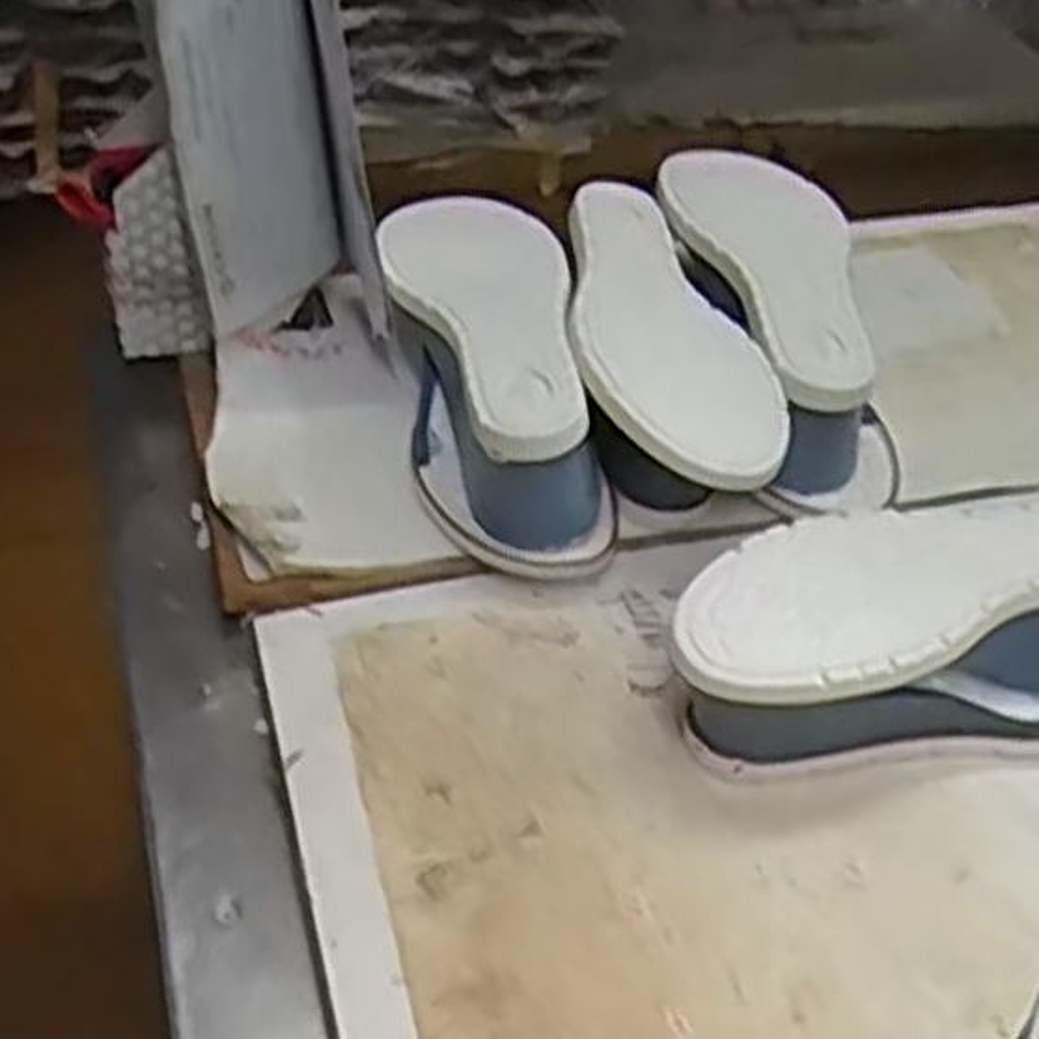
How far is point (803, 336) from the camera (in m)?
0.722
